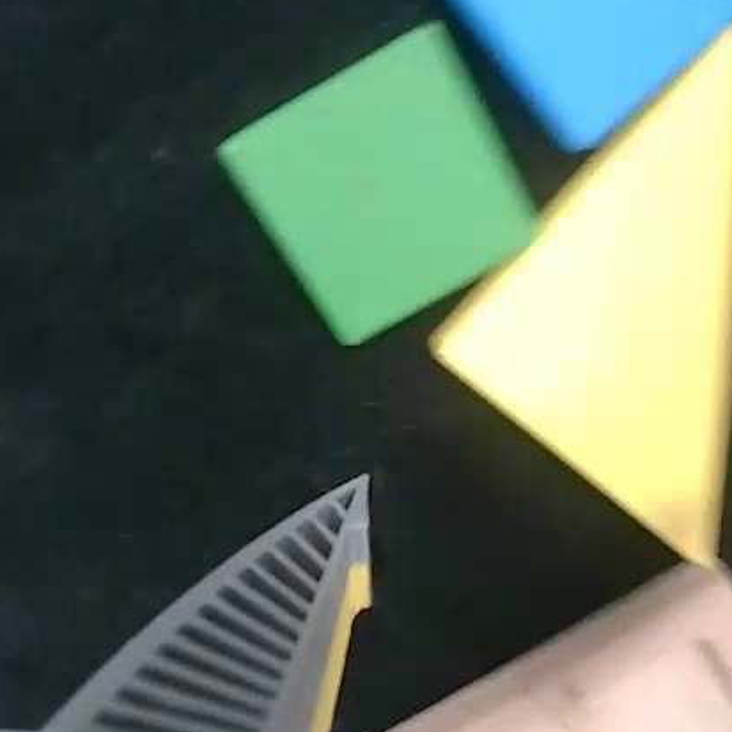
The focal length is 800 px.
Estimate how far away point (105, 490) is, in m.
0.14
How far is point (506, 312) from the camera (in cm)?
13.9
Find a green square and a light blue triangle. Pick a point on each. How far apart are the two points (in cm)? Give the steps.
Green square: pixel (378, 179), depth ~ 12.1 cm
Light blue triangle: pixel (585, 34), depth ~ 12.3 cm
Gap in the image plane ~ 3.9 cm
Depth gap = 12.3 - 12.1 = 0.2 cm
Straight-line distance = sqrt(gap in the image plane**2 + depth gap**2) = sqrt(3.9**2 + 0.2**2) = 3.9 cm
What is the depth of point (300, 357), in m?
0.14
